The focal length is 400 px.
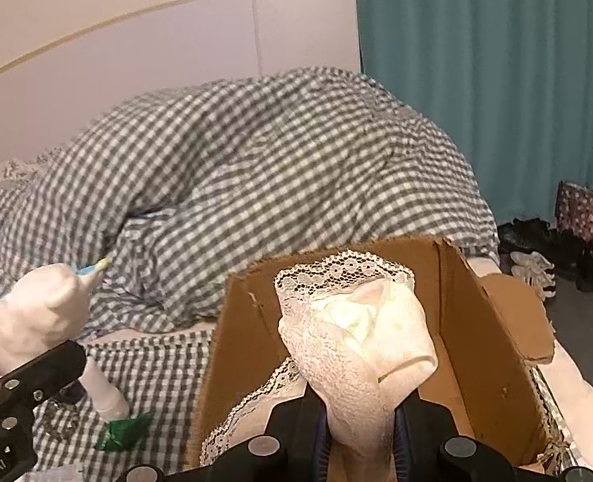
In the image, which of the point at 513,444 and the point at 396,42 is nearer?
the point at 513,444

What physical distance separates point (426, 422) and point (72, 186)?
58.1 centimetres

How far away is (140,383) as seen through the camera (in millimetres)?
512

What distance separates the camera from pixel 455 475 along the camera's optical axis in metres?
0.064

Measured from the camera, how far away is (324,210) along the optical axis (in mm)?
549

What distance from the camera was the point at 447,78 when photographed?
1.319m

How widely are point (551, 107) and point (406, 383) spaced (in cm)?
174.9

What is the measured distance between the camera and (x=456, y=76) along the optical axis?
131.3cm

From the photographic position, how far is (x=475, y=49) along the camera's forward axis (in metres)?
1.263

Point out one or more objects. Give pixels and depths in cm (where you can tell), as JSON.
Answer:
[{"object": "box", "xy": [497, 369], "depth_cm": 28.2}, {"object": "cream lace-trimmed cloth", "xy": [367, 343]}, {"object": "green wrapper", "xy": [122, 430], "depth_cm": 40.9}, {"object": "toy", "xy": [36, 311], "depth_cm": 14.6}]

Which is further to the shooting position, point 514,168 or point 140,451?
point 514,168

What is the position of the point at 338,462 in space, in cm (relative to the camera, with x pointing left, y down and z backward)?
(-1.0, 5.9, -9.5)

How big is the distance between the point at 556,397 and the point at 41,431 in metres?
0.675

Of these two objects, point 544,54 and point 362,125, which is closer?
point 362,125

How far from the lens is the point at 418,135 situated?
2.092ft

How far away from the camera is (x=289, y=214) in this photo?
0.527 metres

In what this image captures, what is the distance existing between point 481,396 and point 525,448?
108 mm

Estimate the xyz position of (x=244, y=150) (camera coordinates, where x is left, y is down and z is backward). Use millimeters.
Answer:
(81, -137, -596)
